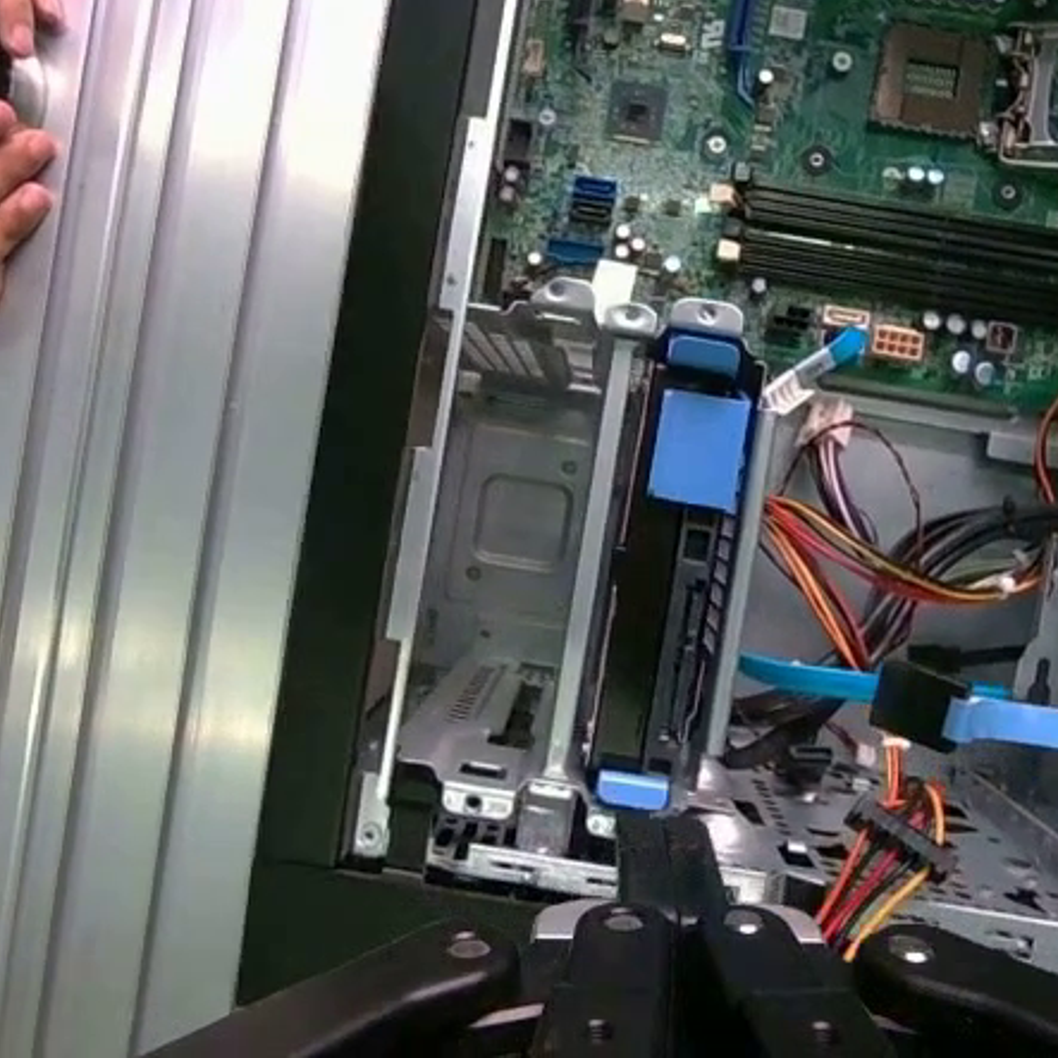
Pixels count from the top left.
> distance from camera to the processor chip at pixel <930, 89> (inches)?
In camera coordinates, the processor chip at pixel <930, 89> has a depth of 14.1 in.
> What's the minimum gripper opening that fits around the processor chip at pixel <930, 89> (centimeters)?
To grasp the processor chip at pixel <930, 89>, the gripper must open about 4.1 cm.
